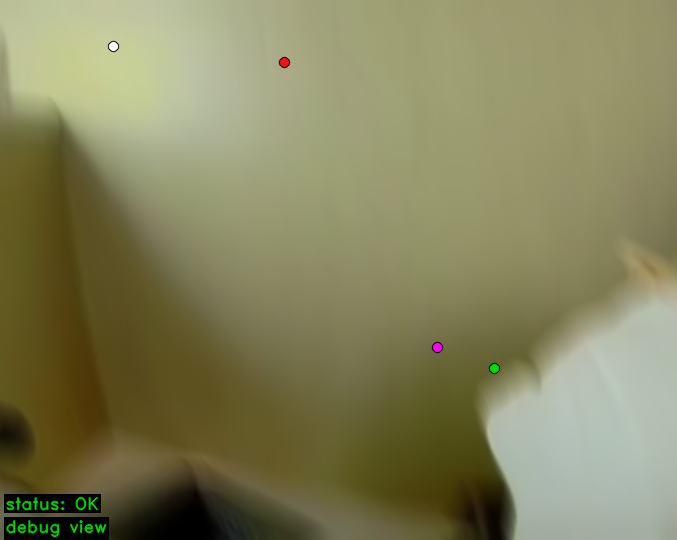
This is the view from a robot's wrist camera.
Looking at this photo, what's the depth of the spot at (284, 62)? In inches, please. 12.9 inches
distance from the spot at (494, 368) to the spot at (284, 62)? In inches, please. 15.2 inches
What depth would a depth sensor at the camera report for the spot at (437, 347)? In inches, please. 15.2 inches
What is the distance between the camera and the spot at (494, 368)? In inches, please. 15.2 inches
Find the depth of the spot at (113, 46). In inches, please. 12.6 inches
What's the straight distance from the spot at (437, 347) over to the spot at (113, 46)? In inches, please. 20.4 inches
